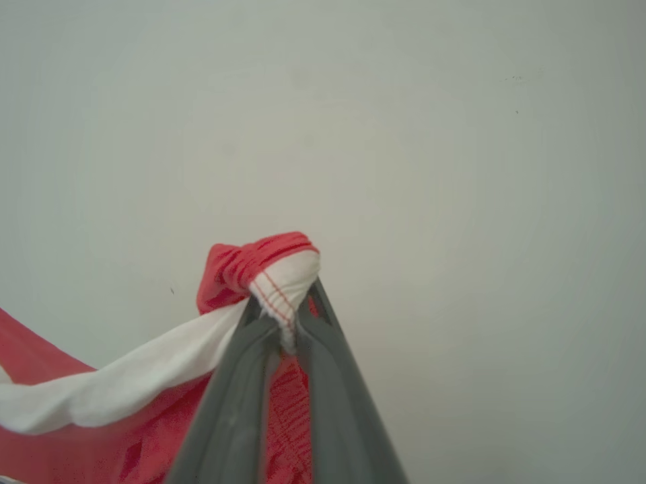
I want to know how far point 328,222 is from the camera. In millimeters, please. Digits only. -> 381
I want to know how far point 566,62 is from the camera. In millimeters, please. Digits only. -> 268
I want to know how far point 475,145 is from the camera. In millimeters, please. Digits only. -> 301
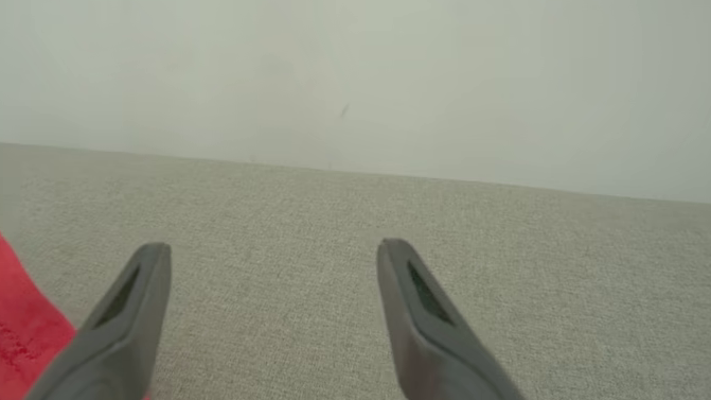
I want to know how far point 262,272 is from the camera. In millimeters, please. Digits only. -> 303
I want to know how far point 280,28 is from the camera. In millimeters, please. Digits only. -> 597
I want to know how far point 380,216 is from the camera. In millimeters, please. Digits only. -> 371
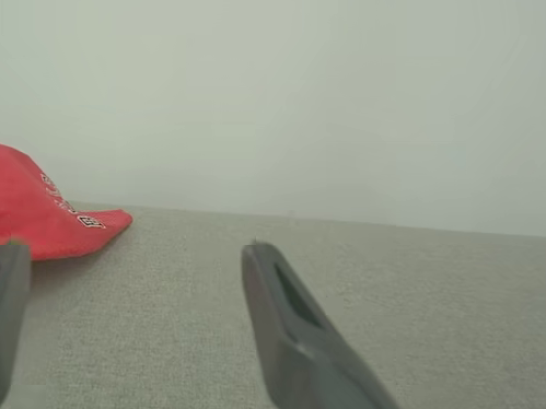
I want to know how far point 408,272 is from the camera. In millimeters, please. Digits only. -> 438
I want to know how far point 187,34 is from the camera. In millimeters, please. Digits only. -> 607
I want to know how far point 480,292 is from the camera. In millimeters, please. Digits only. -> 424
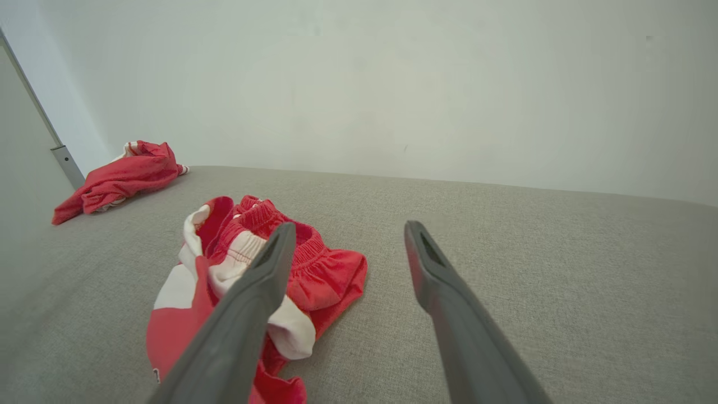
I want to know how far point 635,349 is from the camera. In millimeters, please. Digits only. -> 179
I want to know how far point 165,55 is from the camera. In millimeters, please. Digits only. -> 725
I want to know how far point 438,89 is from the camera. In millimeters, please. Digits only. -> 536
